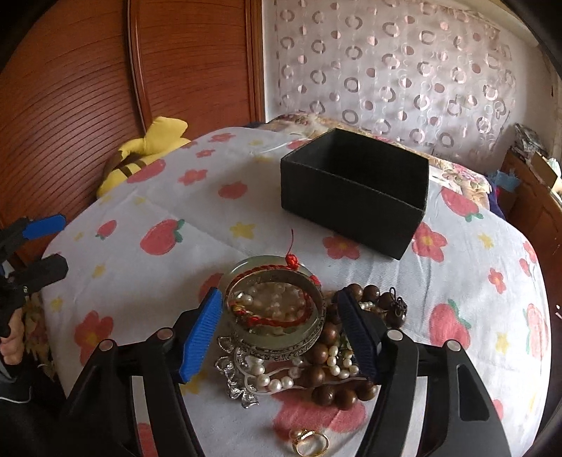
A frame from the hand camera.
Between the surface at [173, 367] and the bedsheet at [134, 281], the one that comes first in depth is the surface at [173, 367].
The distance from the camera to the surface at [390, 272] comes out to 163 mm.
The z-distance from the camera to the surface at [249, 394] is 99 mm.
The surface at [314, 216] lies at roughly 197 mm from the camera.
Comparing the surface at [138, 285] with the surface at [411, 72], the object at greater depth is the surface at [411, 72].
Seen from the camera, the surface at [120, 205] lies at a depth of 241 mm.
